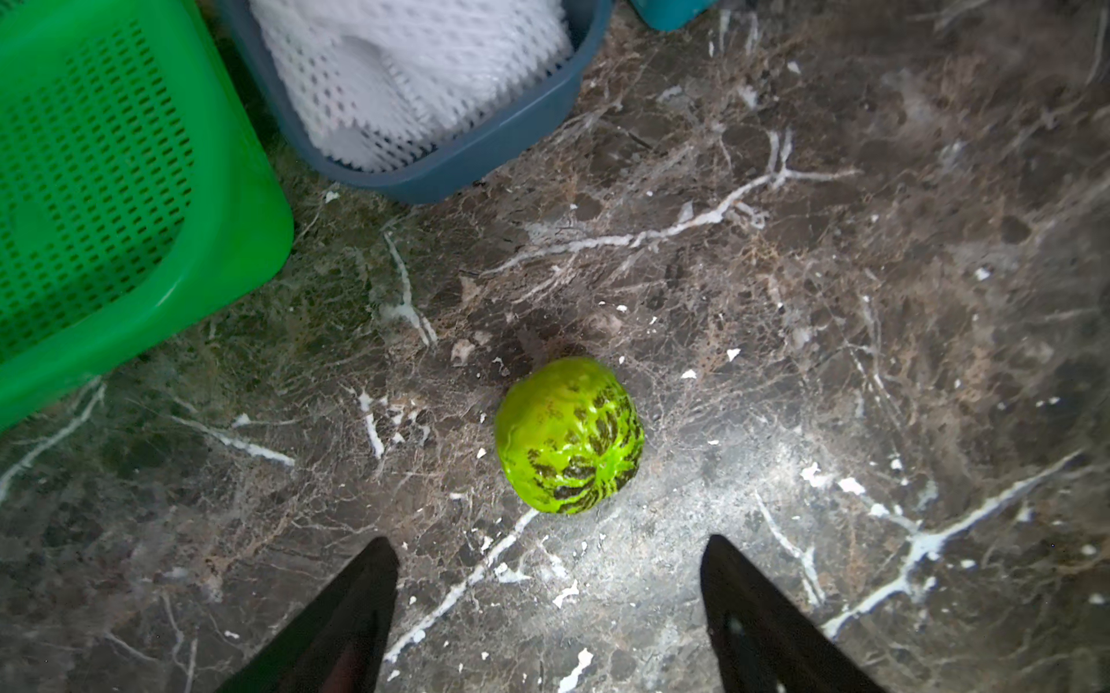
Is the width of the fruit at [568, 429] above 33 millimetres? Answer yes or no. Yes.
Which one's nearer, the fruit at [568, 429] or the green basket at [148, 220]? The fruit.
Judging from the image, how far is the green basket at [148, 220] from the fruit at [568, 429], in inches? 11.2 inches.
